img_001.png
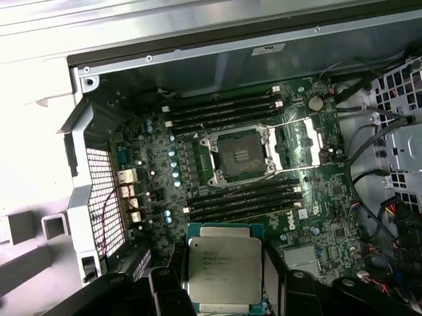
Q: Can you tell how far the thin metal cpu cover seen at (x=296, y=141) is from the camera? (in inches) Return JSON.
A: {"value_in": 14.1}
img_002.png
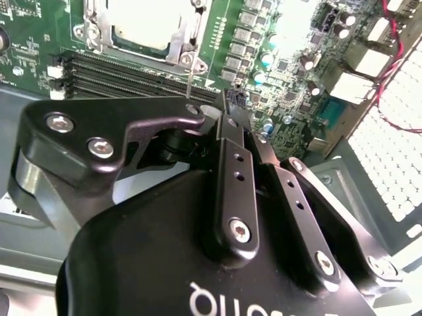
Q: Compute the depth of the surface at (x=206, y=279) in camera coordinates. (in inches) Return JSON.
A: {"value_in": 2.4}
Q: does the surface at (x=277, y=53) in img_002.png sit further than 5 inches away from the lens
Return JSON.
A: {"value": true}
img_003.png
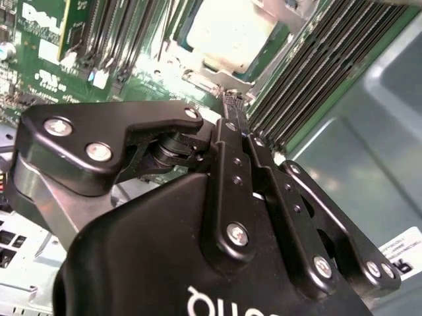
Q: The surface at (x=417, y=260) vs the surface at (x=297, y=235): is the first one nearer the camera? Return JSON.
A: {"value": false}
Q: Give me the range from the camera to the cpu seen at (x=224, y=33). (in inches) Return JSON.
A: {"value_in": 5.9}
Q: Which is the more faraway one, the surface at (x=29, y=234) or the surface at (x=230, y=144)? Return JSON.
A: {"value": "surface at (x=29, y=234)"}
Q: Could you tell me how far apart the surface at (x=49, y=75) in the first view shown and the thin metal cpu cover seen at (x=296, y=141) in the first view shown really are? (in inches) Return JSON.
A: {"value_in": 11.5}
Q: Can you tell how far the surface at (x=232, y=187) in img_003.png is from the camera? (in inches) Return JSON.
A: {"value_in": 3.4}
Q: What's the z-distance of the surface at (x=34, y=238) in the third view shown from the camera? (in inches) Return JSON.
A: {"value_in": 8.4}
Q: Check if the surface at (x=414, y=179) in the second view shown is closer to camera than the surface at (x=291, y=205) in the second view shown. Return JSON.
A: {"value": false}
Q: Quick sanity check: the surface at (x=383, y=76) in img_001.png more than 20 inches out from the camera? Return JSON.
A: {"value": false}
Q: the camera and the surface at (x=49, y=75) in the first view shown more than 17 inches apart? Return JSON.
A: {"value": false}
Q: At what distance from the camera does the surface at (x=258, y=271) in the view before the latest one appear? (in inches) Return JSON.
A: {"value_in": 2.7}
